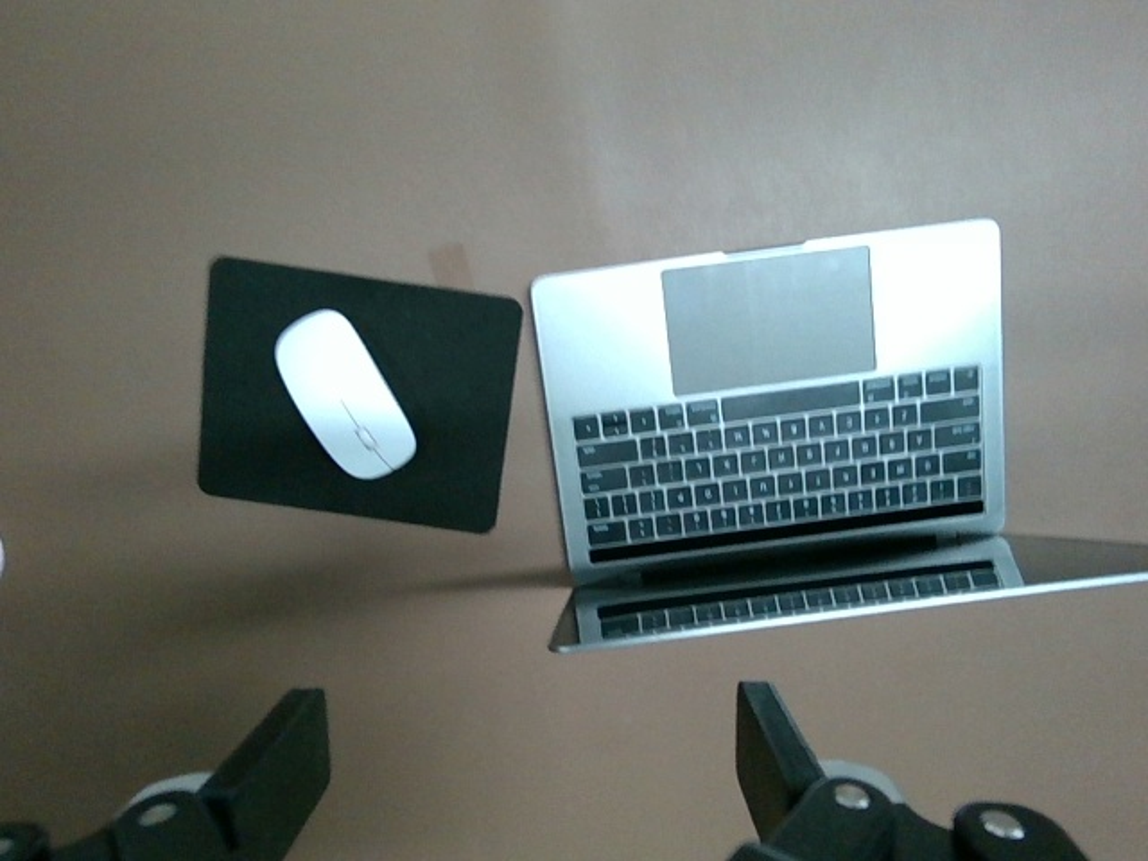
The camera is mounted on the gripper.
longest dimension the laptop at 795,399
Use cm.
Best guess, 30.2 centimetres.

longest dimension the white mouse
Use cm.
Best guess, 11.4 centimetres.

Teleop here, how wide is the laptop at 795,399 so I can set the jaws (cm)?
It's about 20.4 centimetres across.

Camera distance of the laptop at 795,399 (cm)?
The depth is 46.1 centimetres.

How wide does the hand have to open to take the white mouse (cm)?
Something like 5.7 centimetres.

